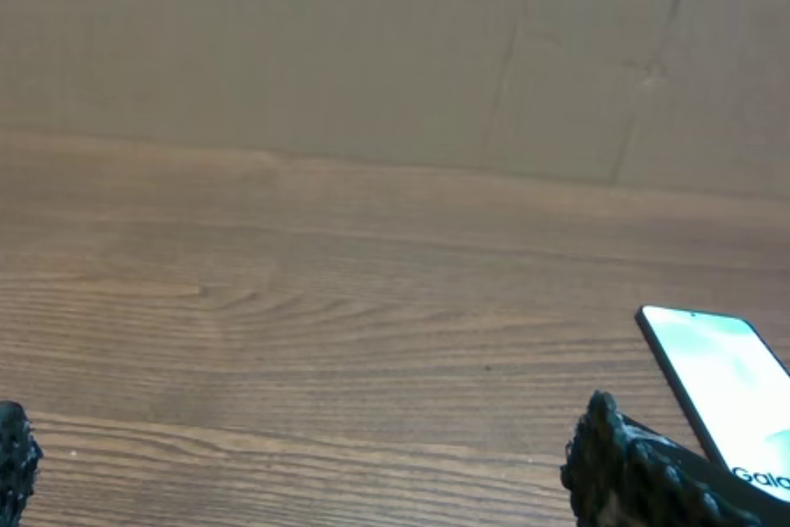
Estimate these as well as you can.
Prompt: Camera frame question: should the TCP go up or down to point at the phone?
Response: down

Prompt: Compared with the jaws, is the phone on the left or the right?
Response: right

